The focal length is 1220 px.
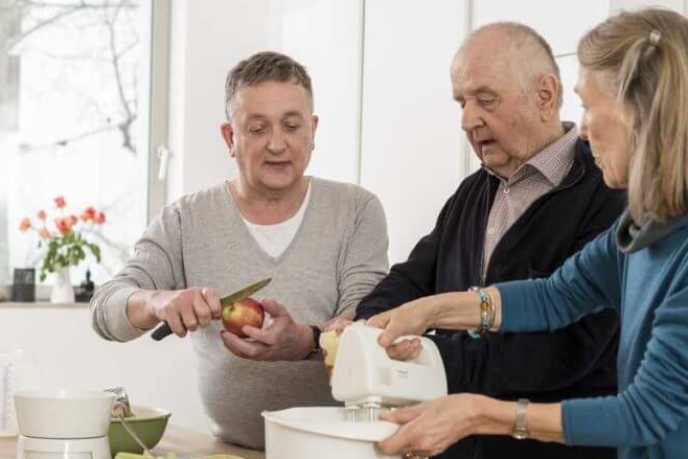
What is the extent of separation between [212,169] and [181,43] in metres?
0.59

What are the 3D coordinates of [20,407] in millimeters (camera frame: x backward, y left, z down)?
(-1891, 496, 273)

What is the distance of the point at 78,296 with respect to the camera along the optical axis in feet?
17.9

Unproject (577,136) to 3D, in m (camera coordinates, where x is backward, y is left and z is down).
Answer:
(-2.18, -0.42, -0.17)

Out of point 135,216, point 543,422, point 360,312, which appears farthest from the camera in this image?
point 135,216

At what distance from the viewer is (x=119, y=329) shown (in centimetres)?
233

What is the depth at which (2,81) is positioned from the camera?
551 cm

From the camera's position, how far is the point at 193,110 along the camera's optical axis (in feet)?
18.1

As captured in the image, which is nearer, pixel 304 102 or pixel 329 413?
pixel 329 413

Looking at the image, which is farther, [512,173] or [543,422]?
[512,173]

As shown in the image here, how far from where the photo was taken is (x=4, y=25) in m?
5.51

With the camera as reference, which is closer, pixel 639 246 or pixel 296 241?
pixel 639 246

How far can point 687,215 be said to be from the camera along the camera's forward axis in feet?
5.06

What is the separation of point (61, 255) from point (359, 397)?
3916mm

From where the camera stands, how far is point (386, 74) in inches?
152

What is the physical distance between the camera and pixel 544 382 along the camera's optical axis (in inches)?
77.8

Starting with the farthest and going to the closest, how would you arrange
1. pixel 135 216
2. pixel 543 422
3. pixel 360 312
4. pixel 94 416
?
pixel 135 216
pixel 360 312
pixel 94 416
pixel 543 422

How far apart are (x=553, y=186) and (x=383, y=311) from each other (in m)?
0.41

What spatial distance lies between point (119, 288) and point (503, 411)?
102cm

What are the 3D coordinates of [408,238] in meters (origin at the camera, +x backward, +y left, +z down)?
(-3.69, -0.19, 0.03)

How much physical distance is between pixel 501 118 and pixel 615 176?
0.52 metres

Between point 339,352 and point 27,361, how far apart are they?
3.04 ft

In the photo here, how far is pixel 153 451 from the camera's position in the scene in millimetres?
2181
